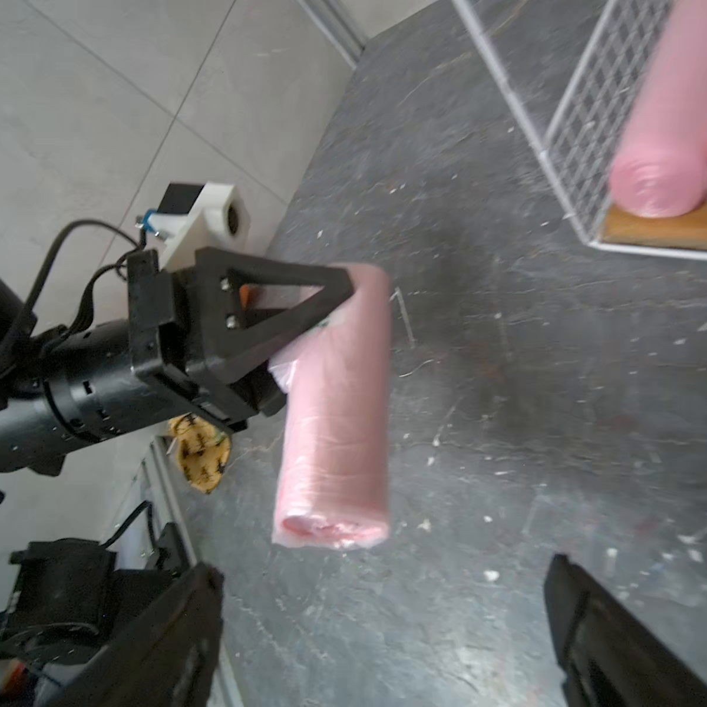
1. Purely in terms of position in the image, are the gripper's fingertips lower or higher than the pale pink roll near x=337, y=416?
lower
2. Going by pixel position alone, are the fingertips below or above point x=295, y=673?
above
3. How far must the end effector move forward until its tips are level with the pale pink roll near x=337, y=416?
0.087 metres
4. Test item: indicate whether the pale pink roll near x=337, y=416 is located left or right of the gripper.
left
